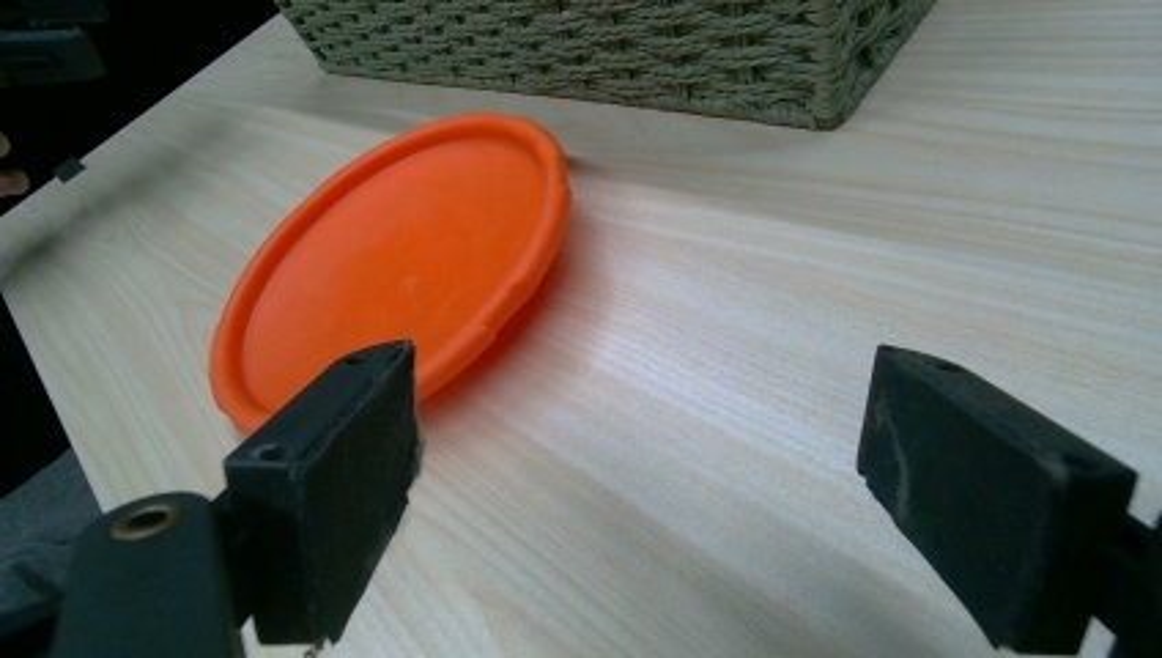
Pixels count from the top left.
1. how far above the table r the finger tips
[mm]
48 millimetres
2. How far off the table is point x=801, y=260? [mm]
0 millimetres
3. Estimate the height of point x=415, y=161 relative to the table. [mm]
18 millimetres
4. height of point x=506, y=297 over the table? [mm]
27 millimetres
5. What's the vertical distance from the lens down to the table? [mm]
136 millimetres
